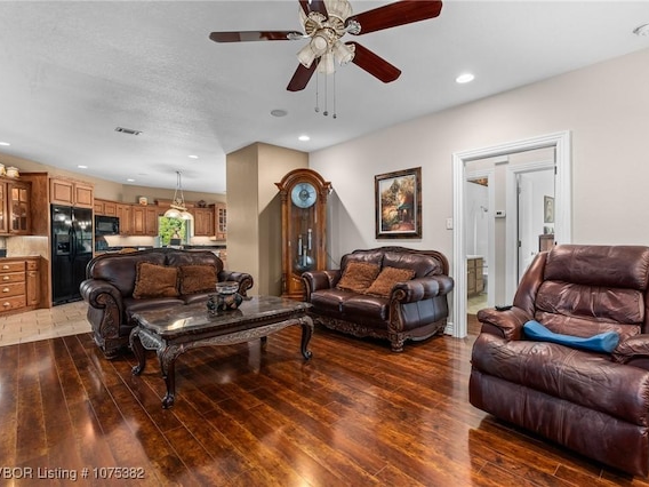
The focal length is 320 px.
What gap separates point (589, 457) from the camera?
160 centimetres

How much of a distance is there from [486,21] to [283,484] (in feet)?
10.1

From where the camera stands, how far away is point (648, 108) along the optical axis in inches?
101

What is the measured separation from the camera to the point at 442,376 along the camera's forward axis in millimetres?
2669

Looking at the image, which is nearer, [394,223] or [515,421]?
[515,421]

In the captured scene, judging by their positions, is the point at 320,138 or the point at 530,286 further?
the point at 320,138

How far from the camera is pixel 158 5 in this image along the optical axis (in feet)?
6.91

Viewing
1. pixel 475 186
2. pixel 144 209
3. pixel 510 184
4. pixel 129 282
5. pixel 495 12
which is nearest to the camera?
pixel 495 12

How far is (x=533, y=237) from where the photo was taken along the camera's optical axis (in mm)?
5081

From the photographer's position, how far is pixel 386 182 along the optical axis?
4475mm

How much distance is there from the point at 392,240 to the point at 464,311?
50.8 inches

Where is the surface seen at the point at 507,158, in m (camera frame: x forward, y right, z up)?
(4.72, 2.71, 1.26)

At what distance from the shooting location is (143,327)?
102 inches

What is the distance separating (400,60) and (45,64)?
303 centimetres

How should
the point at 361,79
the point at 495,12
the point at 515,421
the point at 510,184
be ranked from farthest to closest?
the point at 510,184 → the point at 361,79 → the point at 495,12 → the point at 515,421

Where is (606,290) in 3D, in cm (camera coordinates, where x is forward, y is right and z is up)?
(222, 198, -33)

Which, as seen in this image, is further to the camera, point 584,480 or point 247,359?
point 247,359

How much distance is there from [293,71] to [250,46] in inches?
20.1

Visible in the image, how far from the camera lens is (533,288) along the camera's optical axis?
2489mm

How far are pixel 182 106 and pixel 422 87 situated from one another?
265 cm

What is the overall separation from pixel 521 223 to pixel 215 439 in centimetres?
490

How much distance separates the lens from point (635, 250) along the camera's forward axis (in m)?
2.18

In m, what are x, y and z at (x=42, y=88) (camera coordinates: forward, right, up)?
(3.26, -2.77, 1.53)
